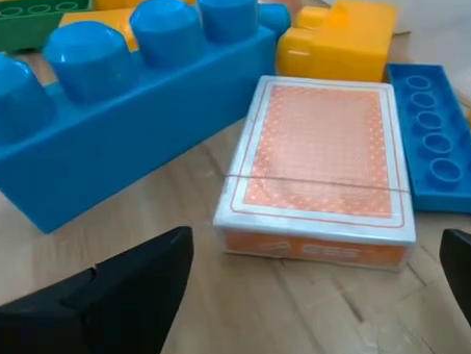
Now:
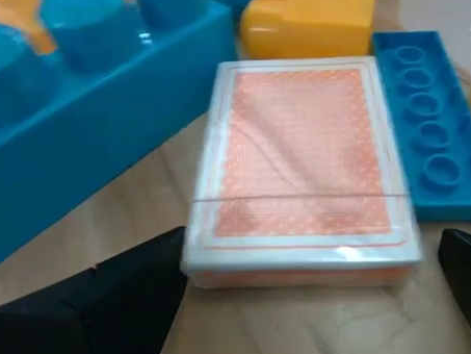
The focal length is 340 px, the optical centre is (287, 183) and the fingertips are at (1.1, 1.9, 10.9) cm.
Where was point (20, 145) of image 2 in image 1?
[101, 121]
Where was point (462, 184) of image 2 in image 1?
[462, 182]
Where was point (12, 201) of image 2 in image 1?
[86, 169]
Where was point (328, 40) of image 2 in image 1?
[350, 64]
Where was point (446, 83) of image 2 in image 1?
[449, 106]
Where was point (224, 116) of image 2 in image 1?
[260, 115]
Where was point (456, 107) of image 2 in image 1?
[457, 124]
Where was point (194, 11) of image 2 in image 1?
[247, 31]
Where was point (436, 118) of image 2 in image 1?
[439, 131]
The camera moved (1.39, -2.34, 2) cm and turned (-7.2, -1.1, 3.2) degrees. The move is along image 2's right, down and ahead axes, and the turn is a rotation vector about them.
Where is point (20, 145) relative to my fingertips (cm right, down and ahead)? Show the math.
Match in image 1: (101, 121)
Lens distortion: small
With the camera's turn undone = (101, 121) rotated by (7.2, 1.1, -3.2) degrees = (100, 87)
Parallax in x = 100 − 20 = 80 px
Pixels from centre = 100 − 287 = -187 px
Depth = (focal length × move right − pixels from centre × move ahead) ÷ parallax = (340 × 1.39 − (-187) × 2) ÷ 80 = (472.6 − (-374)) ÷ 80 = 846.6 ÷ 80 = 10.6 cm
Right of the camera = (x − centre x) × depth ÷ focal length = (20 − 287) × 10.6 ÷ 340 = -8.3 cm
Down from the camera = (y − centre y) × depth ÷ focal length = (145 − 183) × 10.6 ÷ 340 = -1.2 cm
Offset = (right, down, depth) − fingertips = (-8.3, -1.2, 10.6) − (1.1, 1.9, 10.9) = (-9.4, -3.1, -0.3) cm
Between the fingers? no
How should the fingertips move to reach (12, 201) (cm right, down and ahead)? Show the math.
Match in image 1: (86, 169)
Lens distortion: small
With the camera's turn undone = (86, 169) rotated by (7.2, 1.1, -3.2) degrees = (91, 137)
Parallax in x = 91 − 12 = 79 px
Pixels from centre = 91 − 287 = -196 px
Depth = (focal length × move right − pixels from centre × move ahead) ÷ parallax = (340 × 1.39 − (-196) × 2) ÷ 79 = (472.6 − (-392)) ÷ 79 = 864.6 ÷ 79 = 10.9 cm
Right of the camera = (x − centre x) × depth ÷ focal length = (12 − 287) × 10.9 ÷ 340 = -8.8 cm
Down from the camera = (y − centre y) × depth ÷ focal length = (201 − 183) × 10.9 ÷ 340 = 0.6 cm
Offset = (right, down, depth) − fingertips = (-8.8, 0.6, 10.9) − (1.1, 1.9, 10.9) = (-9.9, -1.3, 0.0) cm
Between the fingers? no
